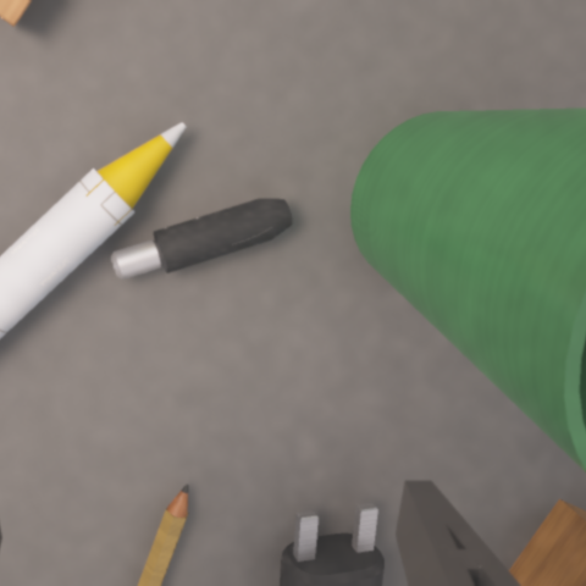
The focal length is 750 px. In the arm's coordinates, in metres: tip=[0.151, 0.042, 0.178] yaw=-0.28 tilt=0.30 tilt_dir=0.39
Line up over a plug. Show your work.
Plug: pixel (205, 238)
Spot straight below the gripper: (107, 291)
Offset right in the picture ≈ 0.027 m
Offset up in the picture ≈ 0.017 m
Picture right, in the arm's axes = (cos(yaw), sin(yaw)) = (cos(-0.28), sin(-0.28)) = (0.961, -0.276)
Picture up, in the arm's axes = (-sin(yaw), cos(yaw)) = (0.276, 0.961)
Move = offset right · picture right + offset up · picture up = 0.027 · (0.961, -0.276) + 0.017 · (0.276, 0.961) = (0.031, 0.009) m
Goal = tip + move = (0.151, 0.042) + (0.031, 0.009) = (0.182, 0.051) m
Distance to move = √(0.031² + 0.009²) = 0.032 m
Lined up already (within 0.02 m)? 0.032 ≥ 0.02, so no
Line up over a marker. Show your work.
Marker: pixel (42, 258)
Spot straight below the gripper: (107, 291)
Offset right in the picture ≈ -0.018 m
Offset up in the picture ≈ 0.017 m
Picture right, in the arm's axes = (cos(yaw), sin(yaw)) = (cos(-0.28), sin(-0.28)) = (0.961, -0.276)
Picture up, in the arm's axes = (-sin(yaw), cos(yaw)) = (0.276, 0.961)
Move = offset right · picture right + offset up · picture up = -0.018 · (0.961, -0.276) + 0.017 · (0.276, 0.961) = (-0.013, 0.021) m
Goal = tip + move = (0.151, 0.042) + (-0.013, 0.021) = (0.138, 0.063) m
Distance to move = √((-0.013)² + 0.021²) = 0.025 m
Lined up already (within 0.02 m)? 0.025 ≥ 0.02, so no
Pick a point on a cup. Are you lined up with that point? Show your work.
Cup: pixel (538, 264)
Spot straight below the gripper: (107, 291)
Offset right in the picture ≈ 0.069 m
Offset up in the picture ≈ 0.032 m
Picture right, in the arm's axes = (cos(yaw), sin(yaw)) = (cos(-0.28), sin(-0.28)) = (0.961, -0.276)
Picture up, in the arm's axes = (-sin(yaw), cos(yaw)) = (0.276, 0.961)
Move = offset right · picture right + offset up · picture up = 0.069 · (0.961, -0.276) + 0.032 · (0.276, 0.961) = (0.075, 0.012) m
Goal = tip + move = (0.151, 0.042) + (0.075, 0.012) = (0.226, 0.054) m
Distance to move = √(0.075² + 0.012²) = 0.076 m
Lined up (within 0.02 m)? 0.076 ≥ 0.02, so no
